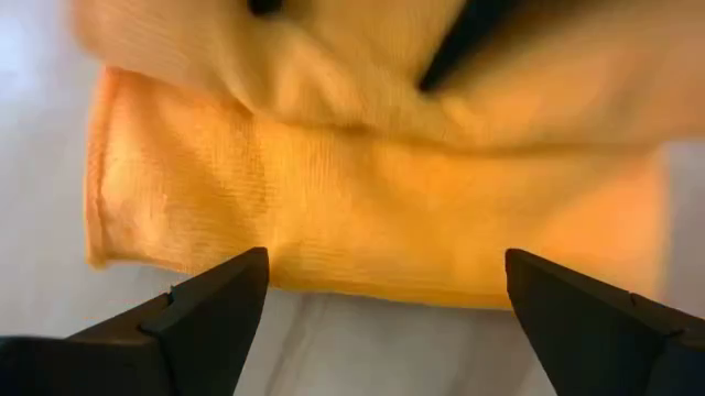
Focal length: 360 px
Prompt: Say how far the tool tip is from the towel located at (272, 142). Measure in centimeters. Format: JSON
Response: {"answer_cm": 5.1}

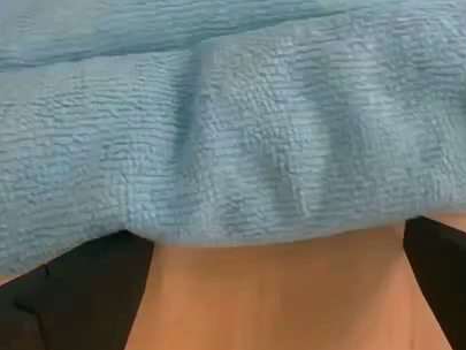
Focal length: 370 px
Prompt: Say how far the tool tip is from the turquoise towel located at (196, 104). Measure in centimeters. Format: JSON
Response: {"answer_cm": 4.6}

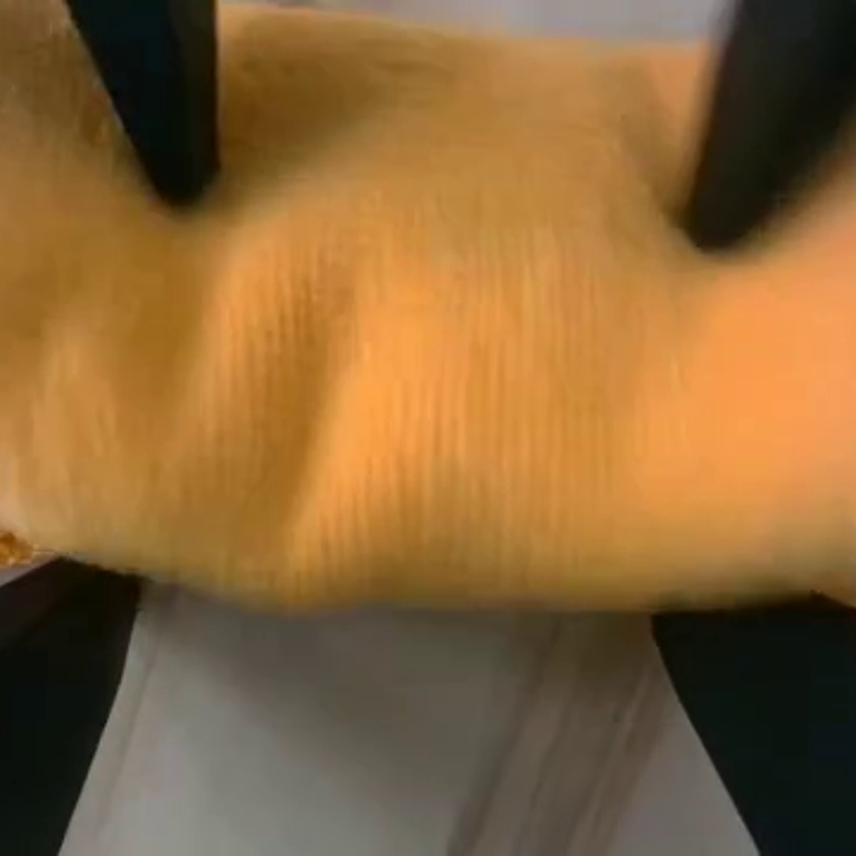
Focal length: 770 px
Prompt: Say how far the tool tip is from the towel located at (398, 381). Measure in centimeters. Format: JSON
Response: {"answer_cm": 4.5}

